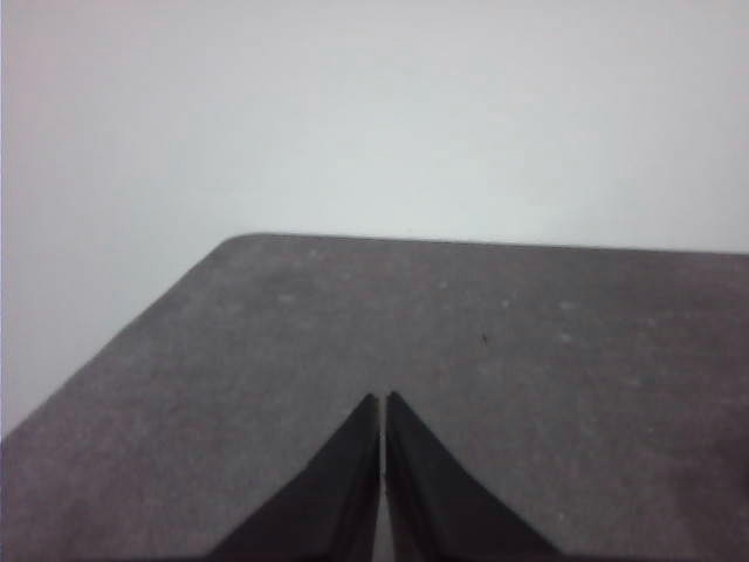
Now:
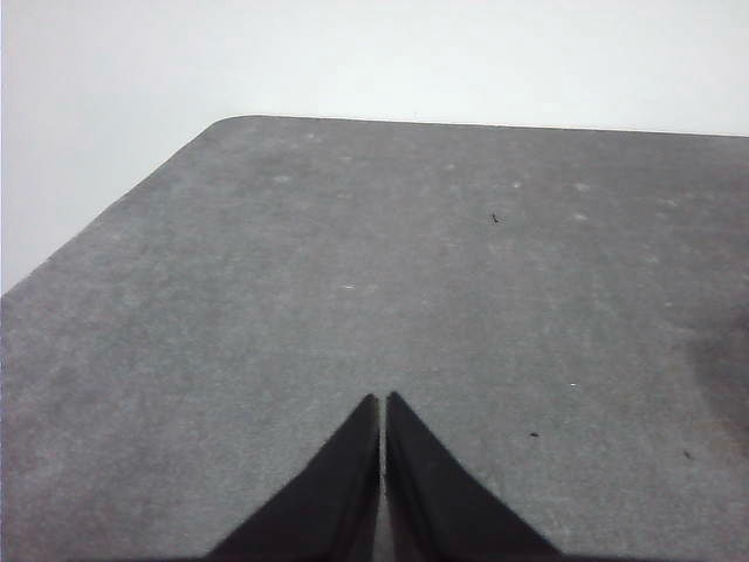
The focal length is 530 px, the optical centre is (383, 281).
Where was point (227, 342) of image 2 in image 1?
[231, 472]
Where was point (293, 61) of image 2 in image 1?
[298, 187]
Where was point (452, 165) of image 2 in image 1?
[444, 283]
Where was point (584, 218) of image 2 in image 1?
[569, 338]
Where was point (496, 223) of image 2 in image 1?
[486, 343]
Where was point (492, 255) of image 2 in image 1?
[483, 378]
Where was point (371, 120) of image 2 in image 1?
[369, 237]
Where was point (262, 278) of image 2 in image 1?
[266, 403]
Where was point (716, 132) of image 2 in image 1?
[691, 249]
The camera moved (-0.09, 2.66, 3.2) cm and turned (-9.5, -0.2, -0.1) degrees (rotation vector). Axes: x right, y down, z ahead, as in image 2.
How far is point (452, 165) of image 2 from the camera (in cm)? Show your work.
In image 1: (444, 283)
Lens distortion: small
Corrected for the turn = (444, 283) rotated by (9.5, 0.2, 0.1) degrees = (447, 194)
Parallax in y = 194 − 165 = 29 px
Pixels from centre = 194 − 281 = -87 px
Depth = (focal length × move down − pixels from centre × move ahead) ÷ parallax = (530 × 2.66 − (-87) × 3.2) ÷ 29 = (1409.8 − (-278.4)) ÷ 29 = 1688.2 ÷ 29 = 58.2 cm
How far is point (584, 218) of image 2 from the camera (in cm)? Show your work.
In image 1: (569, 338)
Lens distortion: small
Corrected for the turn = (569, 338) rotated by (9.5, 0.2, 0.1) degrees = (570, 250)
Parallax in y = 250 − 218 = 32 px
Pixels from centre = 250 − 281 = -31 px
Depth = (focal length × move down − pixels from centre × move ahead) ÷ parallax = (530 × 2.66 − (-31) × 3.2) ÷ 32 = (1409.8 − (-99.2)) ÷ 32 = 1509 ÷ 32 = 47.2 cm
